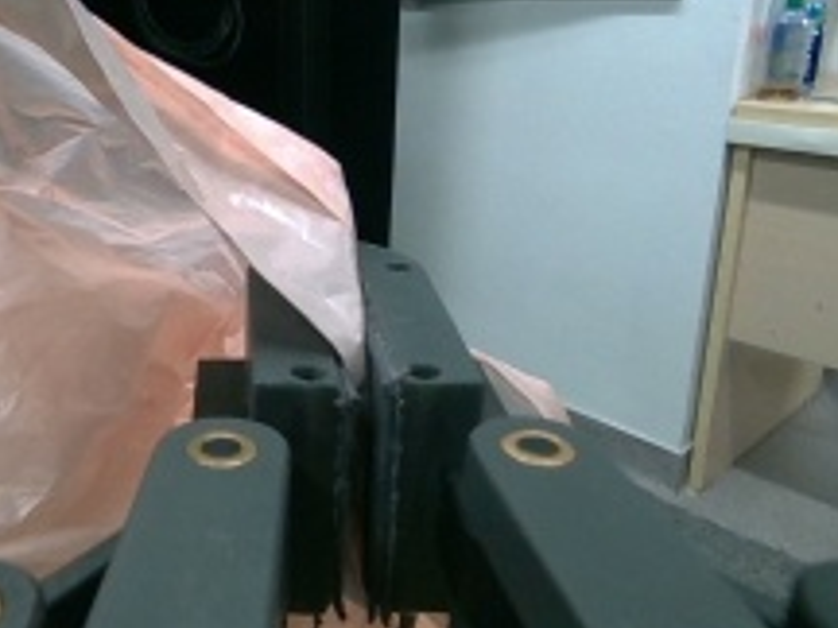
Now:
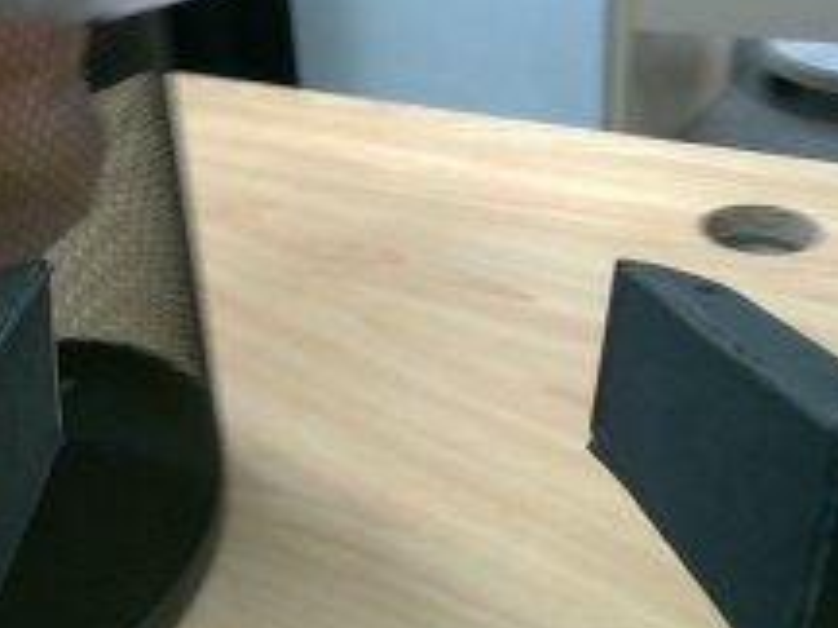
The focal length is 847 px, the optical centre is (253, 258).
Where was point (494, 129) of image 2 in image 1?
hidden
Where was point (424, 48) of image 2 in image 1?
[512, 307]
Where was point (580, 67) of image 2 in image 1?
[670, 362]
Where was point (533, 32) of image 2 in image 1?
[625, 318]
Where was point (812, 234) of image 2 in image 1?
out of view
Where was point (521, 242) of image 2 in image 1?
out of view
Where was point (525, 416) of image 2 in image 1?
out of view
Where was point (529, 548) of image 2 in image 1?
out of view
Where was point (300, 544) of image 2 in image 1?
out of view
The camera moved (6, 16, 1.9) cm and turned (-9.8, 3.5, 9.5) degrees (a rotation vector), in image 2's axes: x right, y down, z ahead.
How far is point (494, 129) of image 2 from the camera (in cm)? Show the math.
In image 1: hidden, so can't triangulate
Estimated depth: about 54.8 cm
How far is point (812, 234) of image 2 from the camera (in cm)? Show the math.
In image 1: out of view, so can't triangulate
Estimated depth: about 38.7 cm
